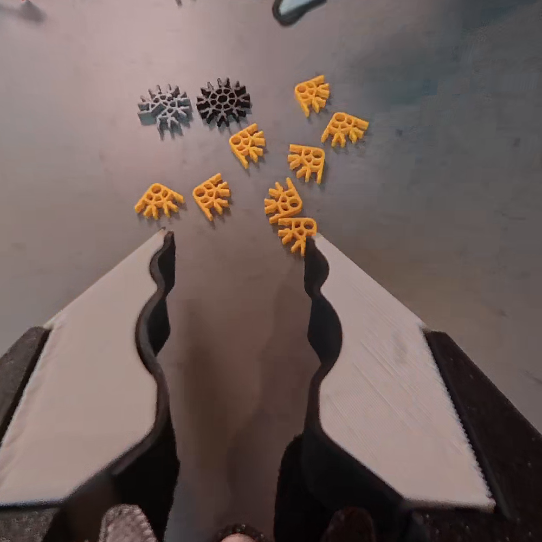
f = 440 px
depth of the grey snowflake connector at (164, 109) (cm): 18.9
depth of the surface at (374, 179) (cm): 17.8
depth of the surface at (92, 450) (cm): 6.6
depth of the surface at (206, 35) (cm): 20.5
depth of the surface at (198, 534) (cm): 13.4
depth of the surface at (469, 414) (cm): 7.7
